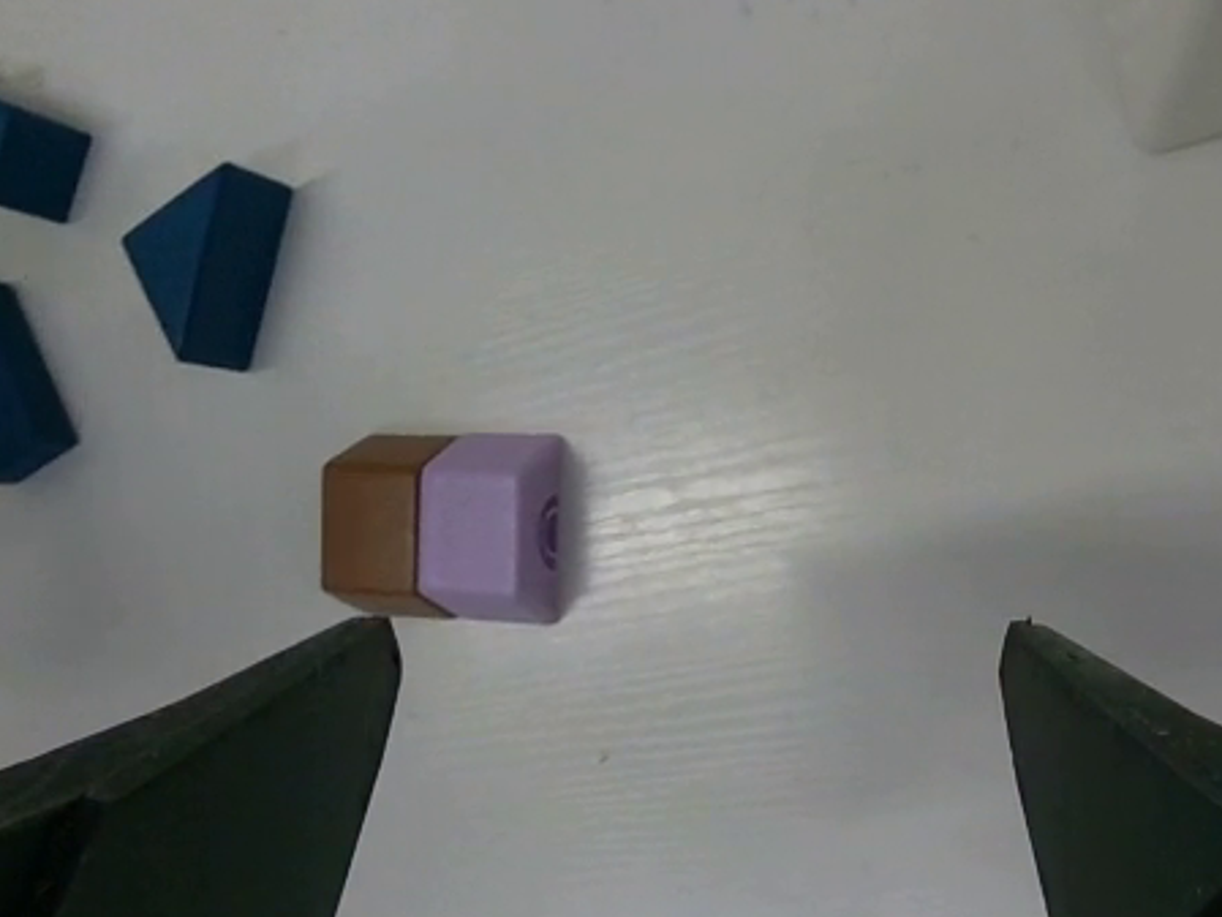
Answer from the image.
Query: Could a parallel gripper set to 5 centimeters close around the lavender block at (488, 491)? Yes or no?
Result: Yes
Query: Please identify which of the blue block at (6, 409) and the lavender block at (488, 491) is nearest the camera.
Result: The lavender block
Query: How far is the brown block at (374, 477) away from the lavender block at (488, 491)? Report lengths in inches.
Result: Approximately 1.3 inches
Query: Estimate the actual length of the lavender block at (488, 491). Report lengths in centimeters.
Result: Approximately 4.9 centimeters
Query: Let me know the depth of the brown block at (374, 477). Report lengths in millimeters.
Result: Approximately 283 millimeters
